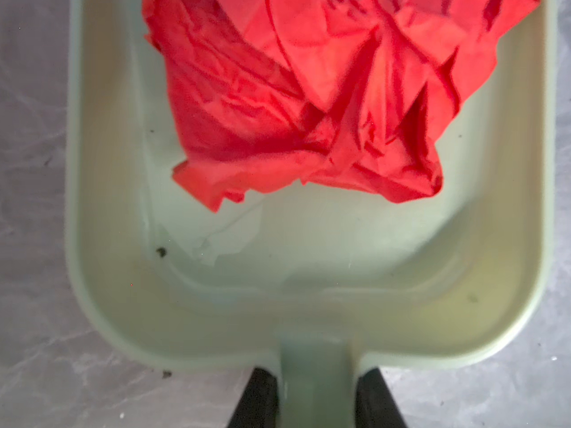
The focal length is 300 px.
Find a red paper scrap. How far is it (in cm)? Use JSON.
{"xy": [328, 27], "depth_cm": 6.6}
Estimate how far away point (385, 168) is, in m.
0.082
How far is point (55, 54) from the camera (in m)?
0.098
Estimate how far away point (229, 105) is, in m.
0.072
